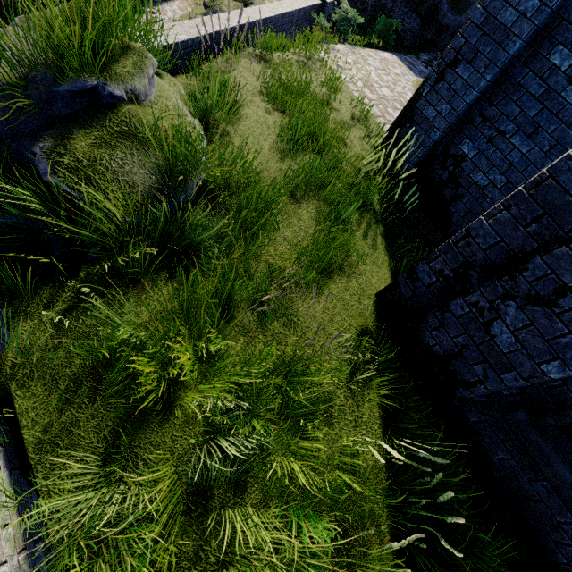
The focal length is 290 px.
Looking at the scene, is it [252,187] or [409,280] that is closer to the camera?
[409,280]

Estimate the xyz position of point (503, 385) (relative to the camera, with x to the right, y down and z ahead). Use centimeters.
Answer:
(218, 100, 286)

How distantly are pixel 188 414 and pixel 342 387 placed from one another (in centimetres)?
167

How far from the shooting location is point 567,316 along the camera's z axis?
233cm

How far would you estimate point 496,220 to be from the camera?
271 cm

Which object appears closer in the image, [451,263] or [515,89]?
[451,263]

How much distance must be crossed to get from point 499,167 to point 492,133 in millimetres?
591

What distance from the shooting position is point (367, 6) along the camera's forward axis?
1708 cm

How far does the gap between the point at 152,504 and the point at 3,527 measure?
892 millimetres

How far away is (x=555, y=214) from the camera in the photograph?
93.4 inches

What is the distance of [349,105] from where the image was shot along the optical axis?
7.42 m

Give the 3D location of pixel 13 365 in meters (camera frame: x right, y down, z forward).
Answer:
(-2.17, 0.64, 2.29)

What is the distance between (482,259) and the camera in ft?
9.47

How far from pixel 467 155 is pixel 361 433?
5287 mm

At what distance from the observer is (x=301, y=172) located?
5.05 metres

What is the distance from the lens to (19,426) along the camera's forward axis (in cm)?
222

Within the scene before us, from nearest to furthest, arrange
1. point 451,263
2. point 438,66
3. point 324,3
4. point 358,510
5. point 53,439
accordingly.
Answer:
1. point 53,439
2. point 358,510
3. point 451,263
4. point 438,66
5. point 324,3

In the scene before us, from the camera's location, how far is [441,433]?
3107 millimetres

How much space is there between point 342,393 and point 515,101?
17.6 feet

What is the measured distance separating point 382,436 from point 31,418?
321cm

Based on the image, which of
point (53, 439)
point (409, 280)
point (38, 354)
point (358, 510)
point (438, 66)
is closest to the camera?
point (53, 439)

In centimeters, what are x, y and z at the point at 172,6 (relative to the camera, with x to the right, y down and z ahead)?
(-624, -1540, 1577)

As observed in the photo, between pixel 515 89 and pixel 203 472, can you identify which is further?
pixel 515 89
